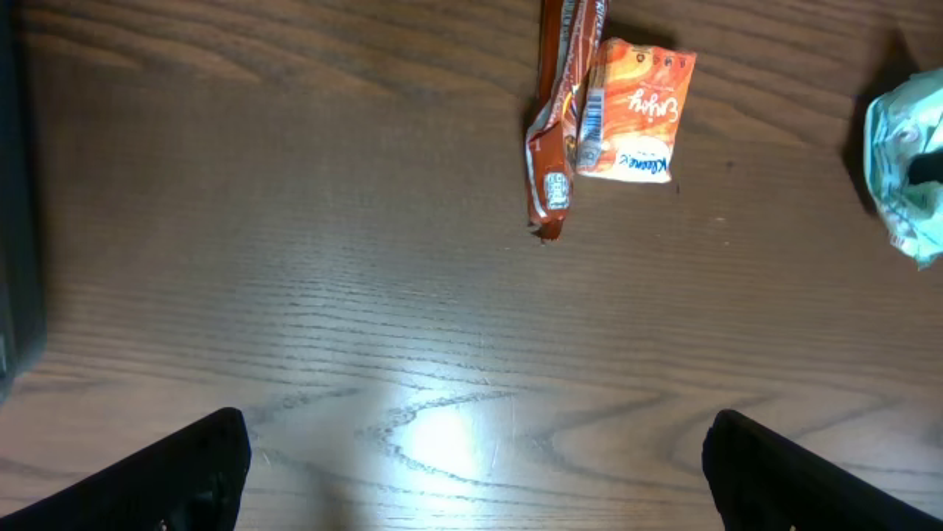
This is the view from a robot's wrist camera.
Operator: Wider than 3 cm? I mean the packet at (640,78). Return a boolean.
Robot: true
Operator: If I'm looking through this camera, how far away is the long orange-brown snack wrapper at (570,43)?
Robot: Relative to the camera, the long orange-brown snack wrapper at (570,43) sits at a depth of 25 cm.
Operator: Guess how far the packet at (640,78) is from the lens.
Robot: The z-distance from the camera to the packet at (640,78) is 26 cm.
